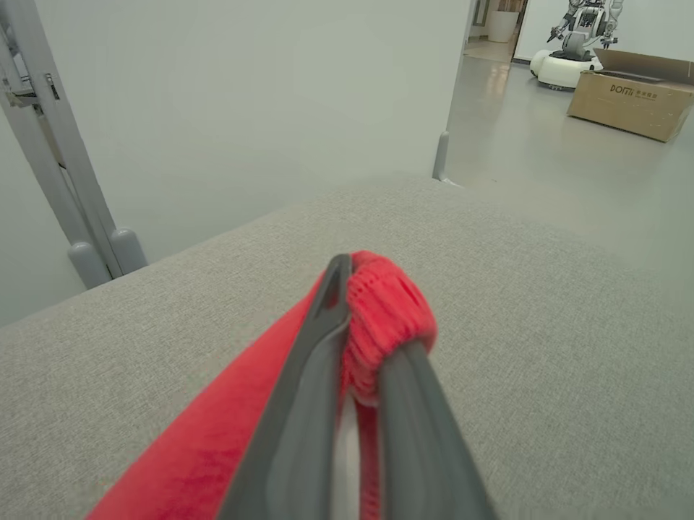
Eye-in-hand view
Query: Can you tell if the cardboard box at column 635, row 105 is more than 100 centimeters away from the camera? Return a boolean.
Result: True
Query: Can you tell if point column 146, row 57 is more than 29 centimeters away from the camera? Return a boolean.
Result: True
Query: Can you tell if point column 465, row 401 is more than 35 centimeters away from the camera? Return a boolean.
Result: False
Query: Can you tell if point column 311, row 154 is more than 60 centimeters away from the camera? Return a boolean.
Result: True
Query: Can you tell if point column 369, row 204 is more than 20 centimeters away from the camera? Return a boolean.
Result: True
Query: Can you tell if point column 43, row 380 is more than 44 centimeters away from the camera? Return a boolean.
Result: False
